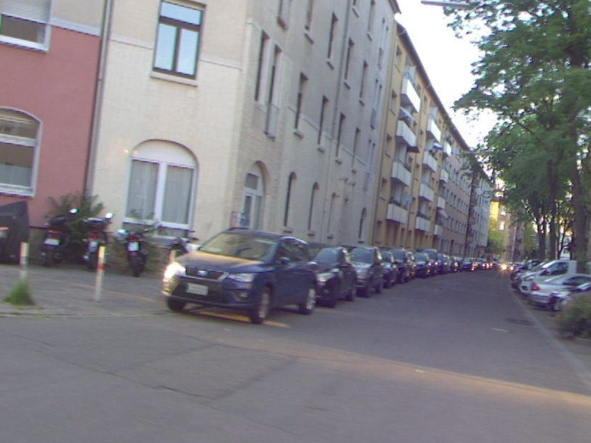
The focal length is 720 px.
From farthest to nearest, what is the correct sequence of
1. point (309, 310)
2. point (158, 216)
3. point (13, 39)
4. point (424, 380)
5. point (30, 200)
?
1. point (13, 39)
2. point (158, 216)
3. point (30, 200)
4. point (309, 310)
5. point (424, 380)

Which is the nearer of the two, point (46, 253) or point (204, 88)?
point (46, 253)

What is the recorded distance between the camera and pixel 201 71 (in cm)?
2068

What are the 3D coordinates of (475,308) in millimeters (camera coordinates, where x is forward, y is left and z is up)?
(23247, -6016, -2798)

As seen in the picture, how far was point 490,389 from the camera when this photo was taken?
343 inches

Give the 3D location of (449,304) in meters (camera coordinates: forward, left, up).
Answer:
(23.40, -5.15, -2.68)

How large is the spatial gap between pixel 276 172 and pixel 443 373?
15.6 m

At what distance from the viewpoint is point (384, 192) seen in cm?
4755

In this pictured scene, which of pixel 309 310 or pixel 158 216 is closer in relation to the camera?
pixel 309 310

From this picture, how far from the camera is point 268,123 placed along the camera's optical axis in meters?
23.4

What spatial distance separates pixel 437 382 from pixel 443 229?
6748 cm

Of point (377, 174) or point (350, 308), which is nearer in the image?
point (350, 308)

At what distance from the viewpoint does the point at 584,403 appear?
8391 millimetres

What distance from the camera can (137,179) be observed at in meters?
20.6

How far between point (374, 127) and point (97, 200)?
2441 centimetres

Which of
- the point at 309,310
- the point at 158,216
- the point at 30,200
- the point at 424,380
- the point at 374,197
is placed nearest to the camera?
the point at 424,380

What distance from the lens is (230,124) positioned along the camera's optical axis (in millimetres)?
20903

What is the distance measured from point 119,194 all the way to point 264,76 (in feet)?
19.4

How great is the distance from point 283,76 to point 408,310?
9.13 m

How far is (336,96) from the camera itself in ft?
108

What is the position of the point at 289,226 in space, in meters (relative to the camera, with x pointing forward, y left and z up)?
(28.02, 0.14, -0.22)

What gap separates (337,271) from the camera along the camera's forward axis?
56.5 feet

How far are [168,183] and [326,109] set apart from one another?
41.2 feet
